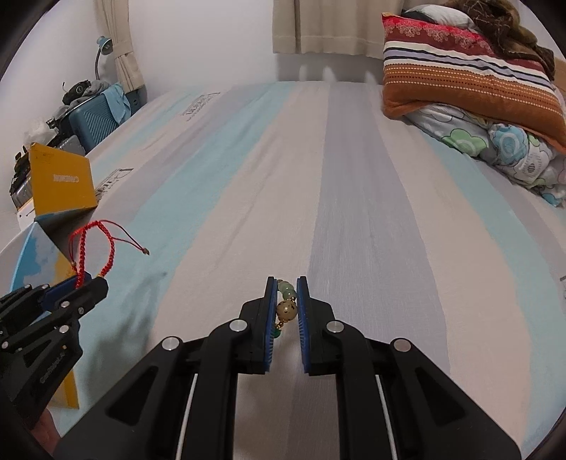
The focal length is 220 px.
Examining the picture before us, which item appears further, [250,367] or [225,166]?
[225,166]

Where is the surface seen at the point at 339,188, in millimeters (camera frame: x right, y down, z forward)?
(79, -67, 334)

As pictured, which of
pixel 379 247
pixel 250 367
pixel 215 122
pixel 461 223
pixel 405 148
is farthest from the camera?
pixel 215 122

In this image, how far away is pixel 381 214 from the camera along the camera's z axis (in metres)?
0.287

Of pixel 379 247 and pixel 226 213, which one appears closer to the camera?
pixel 379 247

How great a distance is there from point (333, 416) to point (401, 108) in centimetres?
73.6

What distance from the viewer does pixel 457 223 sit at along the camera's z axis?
26.9cm

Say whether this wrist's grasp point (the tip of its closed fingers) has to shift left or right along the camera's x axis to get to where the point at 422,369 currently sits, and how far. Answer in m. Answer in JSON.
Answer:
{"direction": "right", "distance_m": 0.040}

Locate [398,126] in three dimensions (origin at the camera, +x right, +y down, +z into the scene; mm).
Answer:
(329, -312, 543)

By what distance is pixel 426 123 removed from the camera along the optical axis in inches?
20.26

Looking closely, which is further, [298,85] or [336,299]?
[298,85]

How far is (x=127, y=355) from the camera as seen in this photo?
6.08 inches

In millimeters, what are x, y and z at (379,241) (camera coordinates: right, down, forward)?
(112, 13, 253)

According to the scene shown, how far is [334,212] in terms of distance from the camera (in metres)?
0.293

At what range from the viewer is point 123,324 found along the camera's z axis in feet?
0.584

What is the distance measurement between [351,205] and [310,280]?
13.8cm

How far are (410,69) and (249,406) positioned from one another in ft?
2.554

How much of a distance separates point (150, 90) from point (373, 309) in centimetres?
147.2

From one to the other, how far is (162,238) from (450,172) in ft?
1.880

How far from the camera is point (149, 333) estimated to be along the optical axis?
17.4 cm

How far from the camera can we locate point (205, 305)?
201 millimetres

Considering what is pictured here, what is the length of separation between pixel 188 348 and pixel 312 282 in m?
0.164

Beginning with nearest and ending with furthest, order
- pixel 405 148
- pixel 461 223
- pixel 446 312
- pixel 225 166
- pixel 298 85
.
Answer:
pixel 446 312
pixel 461 223
pixel 225 166
pixel 405 148
pixel 298 85

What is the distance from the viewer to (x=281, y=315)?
11.2 centimetres

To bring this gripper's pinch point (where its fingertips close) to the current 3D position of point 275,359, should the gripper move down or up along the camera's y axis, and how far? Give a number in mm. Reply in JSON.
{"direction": "down", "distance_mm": 75}

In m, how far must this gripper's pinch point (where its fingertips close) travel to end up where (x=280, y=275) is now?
0.096

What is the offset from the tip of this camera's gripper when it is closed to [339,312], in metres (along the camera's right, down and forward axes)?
(0.047, 0.042, 0.065)
